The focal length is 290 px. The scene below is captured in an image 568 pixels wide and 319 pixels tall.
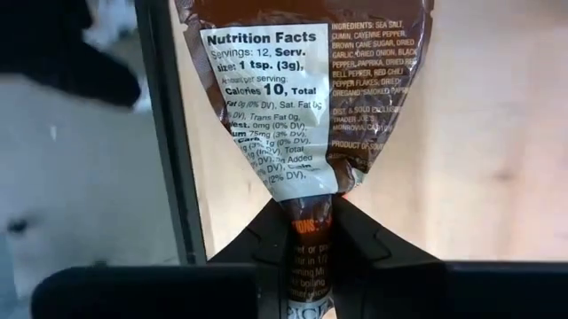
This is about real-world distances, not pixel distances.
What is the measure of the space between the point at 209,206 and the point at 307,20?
137 mm

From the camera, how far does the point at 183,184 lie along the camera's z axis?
0.603 feet

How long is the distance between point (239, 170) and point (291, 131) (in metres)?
0.097

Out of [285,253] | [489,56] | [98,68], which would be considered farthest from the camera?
[98,68]

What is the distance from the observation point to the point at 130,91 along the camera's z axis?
0.181 metres

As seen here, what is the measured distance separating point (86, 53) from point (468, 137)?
0.232 metres

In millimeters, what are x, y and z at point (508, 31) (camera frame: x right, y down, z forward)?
(113, -63, 143)

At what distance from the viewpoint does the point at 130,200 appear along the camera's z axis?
0.662 ft

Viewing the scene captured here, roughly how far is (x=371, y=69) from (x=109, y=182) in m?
0.194

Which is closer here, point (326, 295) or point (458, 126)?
point (326, 295)

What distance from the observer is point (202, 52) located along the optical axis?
0.270ft

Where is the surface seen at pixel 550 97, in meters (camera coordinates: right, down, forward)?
(0.138, -0.031, 0.147)

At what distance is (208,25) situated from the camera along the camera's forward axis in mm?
80

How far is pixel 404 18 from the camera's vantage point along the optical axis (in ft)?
0.263

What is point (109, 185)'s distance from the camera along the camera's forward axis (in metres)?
0.202

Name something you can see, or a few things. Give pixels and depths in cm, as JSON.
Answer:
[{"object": "brown seasoning packet", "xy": [305, 97], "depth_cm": 8.2}]

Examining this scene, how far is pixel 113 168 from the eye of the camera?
7.80 inches

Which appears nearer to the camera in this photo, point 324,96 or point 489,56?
point 324,96
